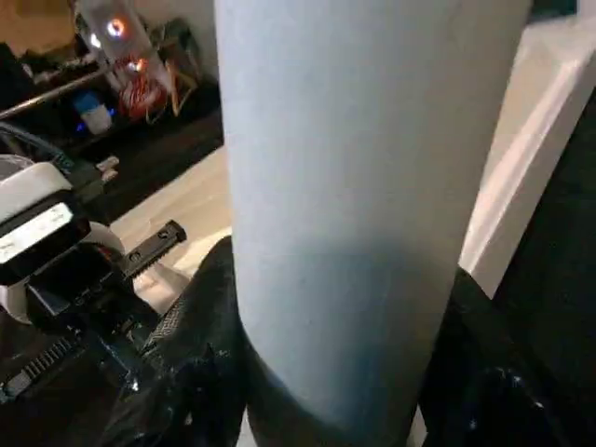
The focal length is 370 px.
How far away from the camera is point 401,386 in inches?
2.74

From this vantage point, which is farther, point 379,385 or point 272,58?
point 379,385

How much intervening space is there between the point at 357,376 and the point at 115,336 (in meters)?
0.19

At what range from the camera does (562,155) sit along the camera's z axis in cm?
24.1

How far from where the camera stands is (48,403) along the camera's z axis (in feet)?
0.76

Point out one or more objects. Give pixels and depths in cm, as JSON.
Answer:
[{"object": "tube", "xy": [363, 186], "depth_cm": 4.9}]

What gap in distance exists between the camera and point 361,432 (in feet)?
0.24

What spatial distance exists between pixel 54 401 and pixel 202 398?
239 millimetres

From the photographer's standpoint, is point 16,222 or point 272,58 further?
point 16,222

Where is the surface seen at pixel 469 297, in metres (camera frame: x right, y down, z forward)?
(0.035, 0.014, 0.075)

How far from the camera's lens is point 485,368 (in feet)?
0.20

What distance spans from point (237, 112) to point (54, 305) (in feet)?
0.64

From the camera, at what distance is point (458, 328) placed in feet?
0.23

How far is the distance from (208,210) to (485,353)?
32.3 cm

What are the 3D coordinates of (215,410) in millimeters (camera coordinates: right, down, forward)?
(-15, 32, 65)

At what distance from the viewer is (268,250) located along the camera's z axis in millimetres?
57

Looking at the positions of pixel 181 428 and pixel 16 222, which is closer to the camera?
pixel 181 428

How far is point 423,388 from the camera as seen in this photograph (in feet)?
0.25
